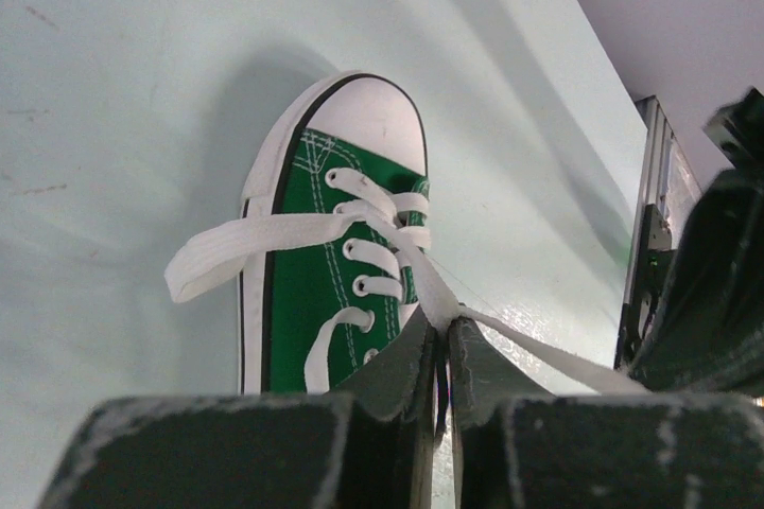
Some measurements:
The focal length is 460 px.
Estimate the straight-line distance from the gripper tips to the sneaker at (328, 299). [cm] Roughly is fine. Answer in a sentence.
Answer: Distance is 7 centimetres.
